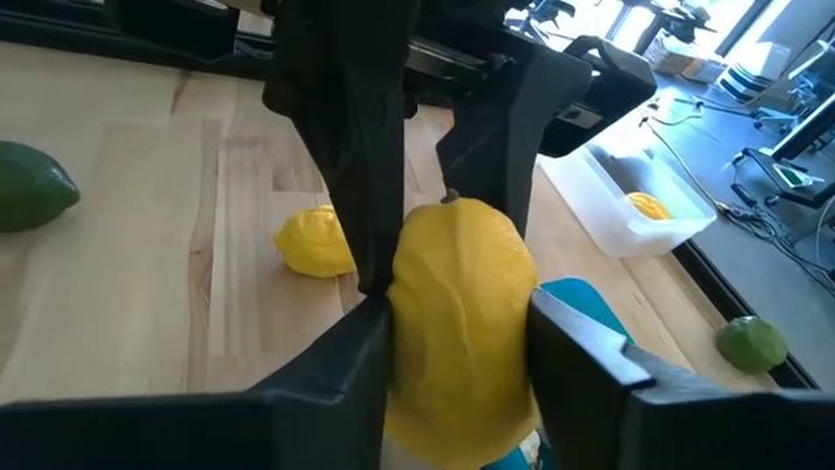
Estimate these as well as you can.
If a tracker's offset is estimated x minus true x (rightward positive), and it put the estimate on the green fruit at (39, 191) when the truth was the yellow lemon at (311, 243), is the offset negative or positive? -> negative
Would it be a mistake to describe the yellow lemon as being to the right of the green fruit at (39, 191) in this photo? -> no
